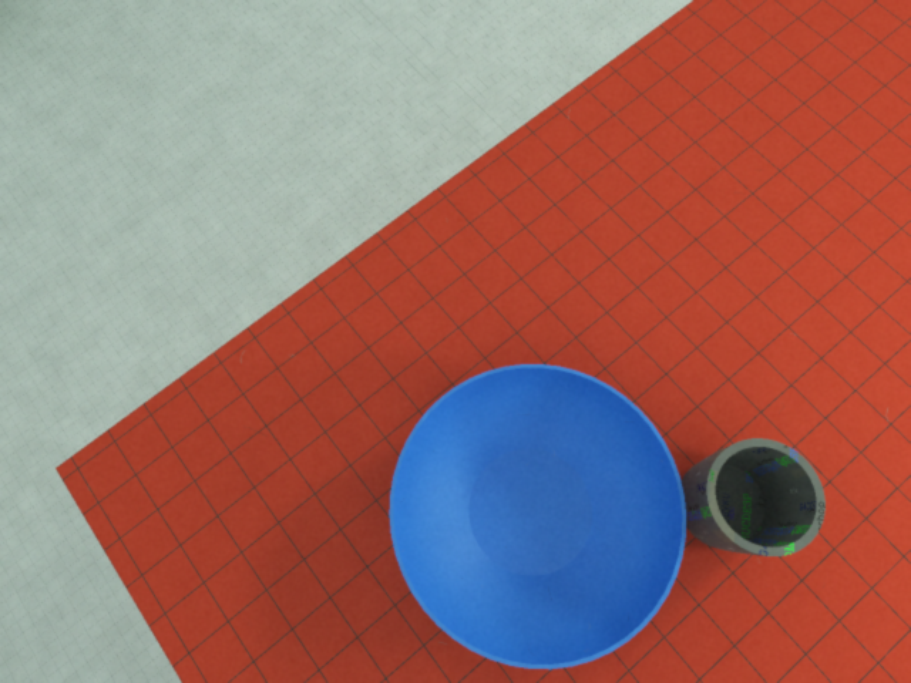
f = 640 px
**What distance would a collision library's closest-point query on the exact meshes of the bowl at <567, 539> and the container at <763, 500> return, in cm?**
0.9 centimeters

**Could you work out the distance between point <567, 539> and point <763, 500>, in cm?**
13.4 centimeters

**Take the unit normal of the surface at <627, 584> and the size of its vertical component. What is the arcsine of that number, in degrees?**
42 deg

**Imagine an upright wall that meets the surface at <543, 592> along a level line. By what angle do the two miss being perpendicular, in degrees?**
34 deg

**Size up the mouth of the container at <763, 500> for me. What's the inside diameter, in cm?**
5.6 centimeters

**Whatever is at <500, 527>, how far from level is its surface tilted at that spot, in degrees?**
0 deg

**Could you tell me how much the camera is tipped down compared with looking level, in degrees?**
72 deg

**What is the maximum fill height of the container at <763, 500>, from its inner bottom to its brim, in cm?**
6.5 centimeters

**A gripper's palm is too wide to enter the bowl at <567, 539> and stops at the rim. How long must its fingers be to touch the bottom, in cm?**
5.4 centimeters

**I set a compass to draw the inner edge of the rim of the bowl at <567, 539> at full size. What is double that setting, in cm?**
17.2 centimeters

